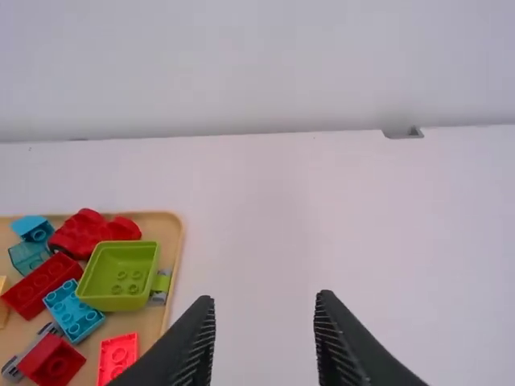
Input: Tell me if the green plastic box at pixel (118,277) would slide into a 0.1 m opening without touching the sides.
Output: yes
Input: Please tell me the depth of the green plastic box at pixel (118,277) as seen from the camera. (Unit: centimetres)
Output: 31.5
